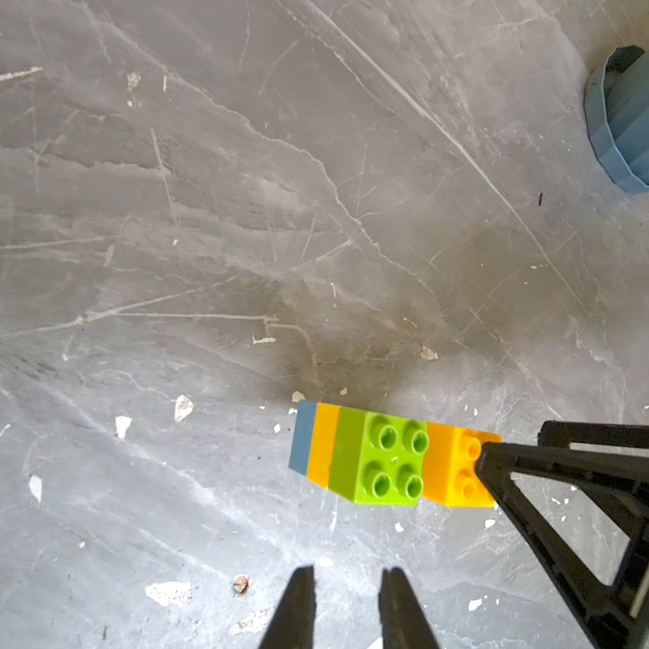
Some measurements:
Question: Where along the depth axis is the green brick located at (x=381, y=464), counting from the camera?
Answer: I'd estimate 17.6 cm.

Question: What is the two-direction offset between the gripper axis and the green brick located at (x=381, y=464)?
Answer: It's 1.7 cm to the right and 2.9 cm down.

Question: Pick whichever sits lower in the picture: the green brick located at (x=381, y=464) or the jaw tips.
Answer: The jaw tips are lower in the picture.

